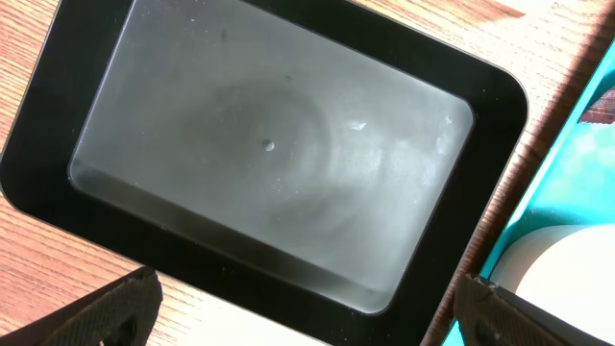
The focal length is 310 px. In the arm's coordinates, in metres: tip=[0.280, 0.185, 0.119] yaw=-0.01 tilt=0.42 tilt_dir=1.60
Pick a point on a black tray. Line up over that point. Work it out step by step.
Black tray: at (216, 267)
Going straight down, the gripper lands at: (309, 214)
Gap right in the picture ≈ -0.063 m
Gap up in the picture ≈ -0.035 m
Picture right, in the arm's axes = (cos(yaw), sin(yaw)) = (cos(-0.01), sin(-0.01)) = (1.000, -0.010)
Picture up, in the arm's axes = (-sin(yaw), cos(yaw)) = (0.010, 1.000)
Move = gap right × picture right + gap up × picture up = -0.063 × (1.000, -0.010) + (-0.035) × (0.010, 1.000) = (-0.063, -0.034) m
New position = tip + move = (0.280, 0.185) + (-0.063, -0.034) = (0.217, 0.151) m
Length of the move = √((-0.063)² + (-0.034)²) = 0.072 m
Lined up before the move (within 0.02 m)? 0.072 ≥ 0.02, so no
